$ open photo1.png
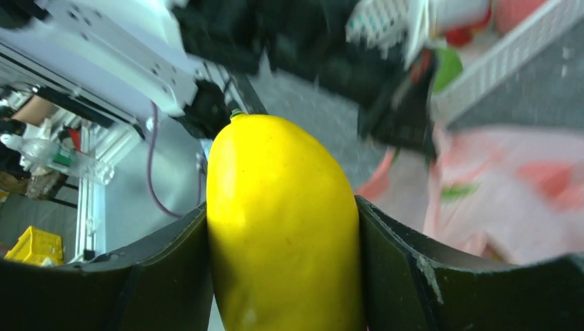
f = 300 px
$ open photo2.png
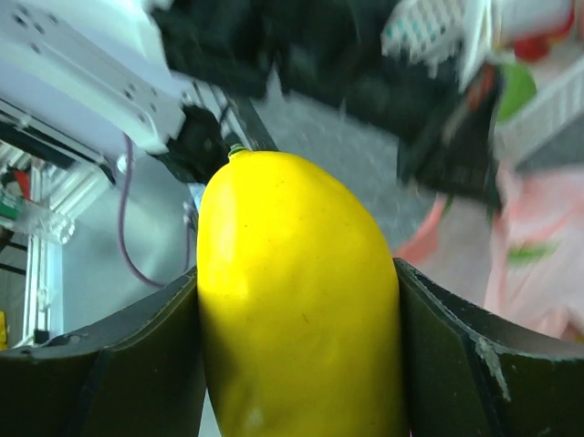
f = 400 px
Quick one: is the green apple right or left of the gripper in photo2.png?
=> Right.
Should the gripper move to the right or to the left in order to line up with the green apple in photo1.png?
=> Right.
